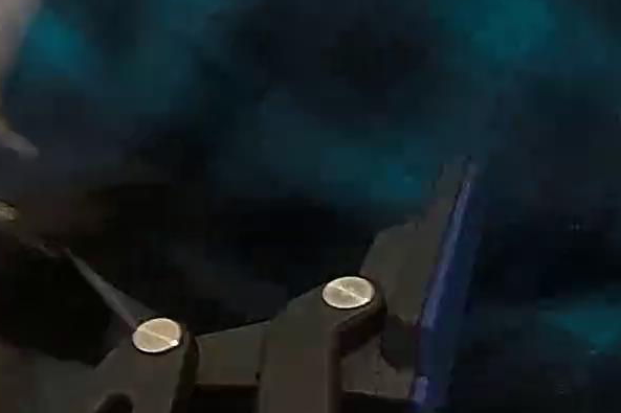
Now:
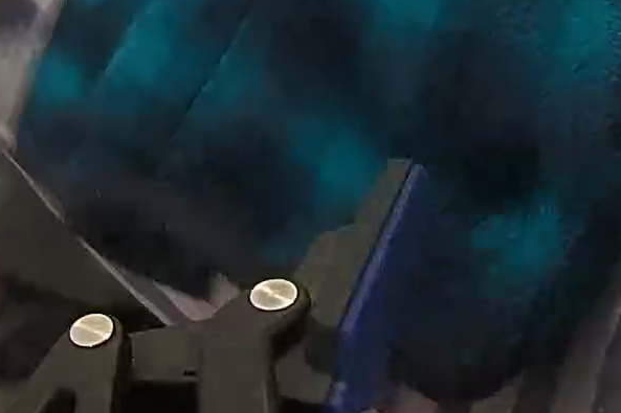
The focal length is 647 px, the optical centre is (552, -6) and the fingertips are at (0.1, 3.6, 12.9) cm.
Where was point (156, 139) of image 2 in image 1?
[178, 134]
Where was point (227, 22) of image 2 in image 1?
[280, 14]
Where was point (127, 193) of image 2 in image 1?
[136, 192]
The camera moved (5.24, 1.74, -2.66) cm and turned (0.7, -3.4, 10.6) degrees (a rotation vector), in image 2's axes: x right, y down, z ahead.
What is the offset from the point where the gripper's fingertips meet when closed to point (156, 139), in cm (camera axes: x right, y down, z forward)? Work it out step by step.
Same point in image 1: (178, 134)
Lens distortion: too large to triangulate
Estimated depth: about 19.1 cm
Right of the camera: about -13.8 cm
Down from the camera: about 5.1 cm
From the fingertips = (right, down, depth) - fingertips = (-13.8, 5.1, 19.1) - (0.1, 3.6, 12.9) = (-13.9, 1.5, 6.2) cm
Would closing now pinch that exact spot? no
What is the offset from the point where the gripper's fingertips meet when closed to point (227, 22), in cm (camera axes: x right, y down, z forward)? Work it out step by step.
Same point in image 1: (280, 14)
Lens distortion: too large to triangulate
Estimated depth: about 20.1 cm
Right of the camera: about -11.1 cm
Down from the camera: about 1.0 cm
From the fingertips = (right, down, depth) - fingertips = (-11.1, 1.0, 20.1) - (0.1, 3.6, 12.9) = (-11.2, -2.6, 7.2) cm
Would closing now pinch that exact spot? no
